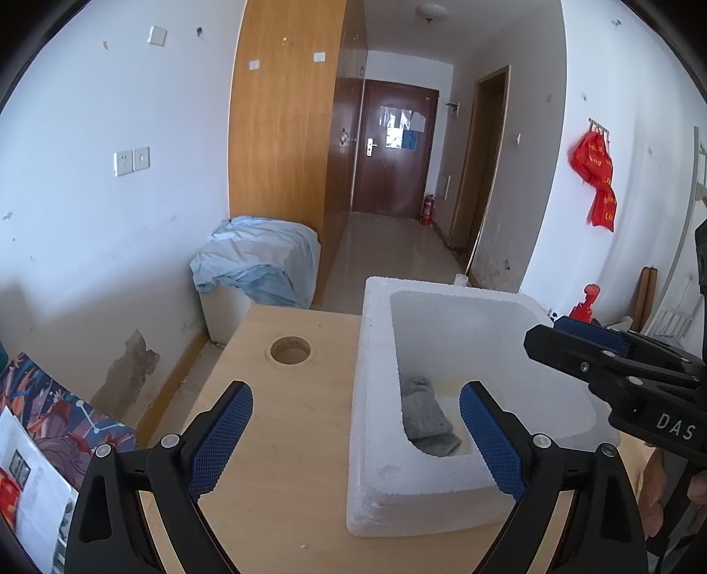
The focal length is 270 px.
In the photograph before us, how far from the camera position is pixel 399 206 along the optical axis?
3.817 meters

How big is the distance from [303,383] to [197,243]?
118.3cm

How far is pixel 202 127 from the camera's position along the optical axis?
0.940 meters

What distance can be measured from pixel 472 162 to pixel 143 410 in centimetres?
326.3

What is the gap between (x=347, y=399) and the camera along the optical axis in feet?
1.056

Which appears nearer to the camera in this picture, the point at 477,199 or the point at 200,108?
the point at 200,108

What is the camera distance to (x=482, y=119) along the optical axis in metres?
2.062

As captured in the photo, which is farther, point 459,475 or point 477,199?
point 477,199

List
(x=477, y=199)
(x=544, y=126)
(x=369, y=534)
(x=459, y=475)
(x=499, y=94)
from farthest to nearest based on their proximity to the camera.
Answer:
(x=477, y=199) → (x=499, y=94) → (x=544, y=126) → (x=369, y=534) → (x=459, y=475)

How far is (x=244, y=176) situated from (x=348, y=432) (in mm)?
1521

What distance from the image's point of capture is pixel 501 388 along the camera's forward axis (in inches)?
9.58

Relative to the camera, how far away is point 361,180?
361.9 centimetres

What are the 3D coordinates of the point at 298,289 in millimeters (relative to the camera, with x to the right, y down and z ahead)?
(-277, -86, 1315)

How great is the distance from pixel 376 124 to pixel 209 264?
3.242 meters

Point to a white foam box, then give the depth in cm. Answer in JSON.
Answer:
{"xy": [376, 398], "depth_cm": 13.3}

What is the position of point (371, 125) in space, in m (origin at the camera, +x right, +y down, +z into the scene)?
(0.226, -2.527, 3.158)

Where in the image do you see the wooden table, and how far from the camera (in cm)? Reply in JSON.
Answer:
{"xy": [287, 442], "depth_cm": 26.2}

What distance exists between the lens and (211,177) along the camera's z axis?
45.77 inches

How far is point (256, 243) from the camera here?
127.0 cm
